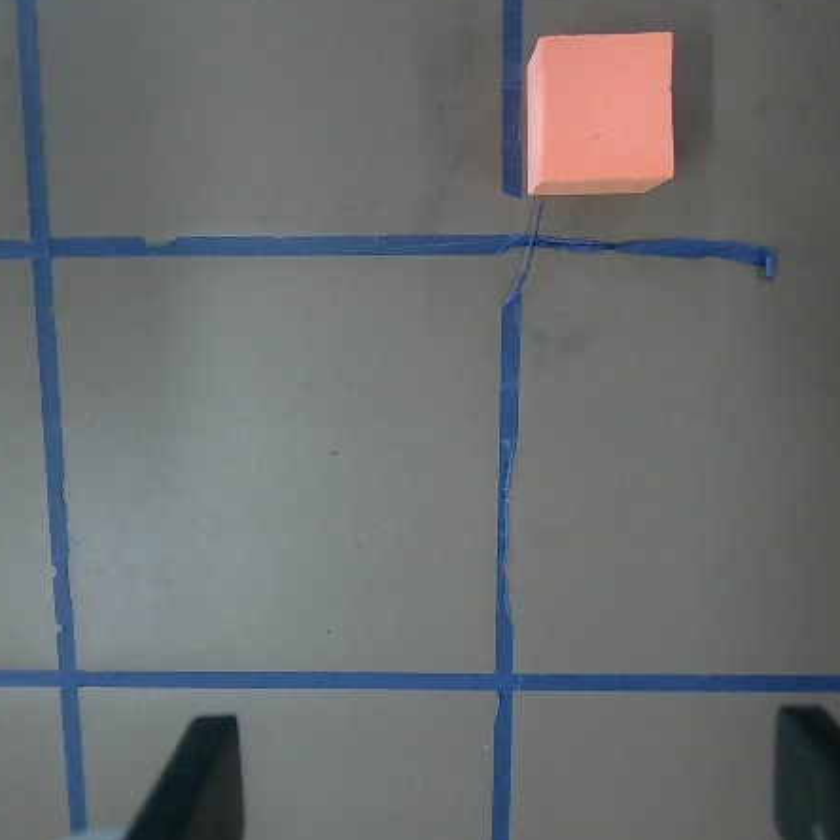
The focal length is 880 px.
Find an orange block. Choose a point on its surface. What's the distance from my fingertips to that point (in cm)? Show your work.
Where the fingertips would meet: pixel (502, 731), depth ≈ 16.0 cm
Orange block: pixel (598, 89), depth ≈ 38.2 cm
Ahead = object depth − fingertip depth = 38.2 − 16.0 = 22.2 cm
Right of the fingertips ≈ 5.9 cm
Down from the fingertips ≈ -20.0 cm
Total distance = √(ahead² + right² + down²) = √(22.2² + 5.9² + (-20.0)²) = 30.5 cm
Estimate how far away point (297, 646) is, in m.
0.487
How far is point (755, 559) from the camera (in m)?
0.474
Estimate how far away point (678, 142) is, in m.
0.443
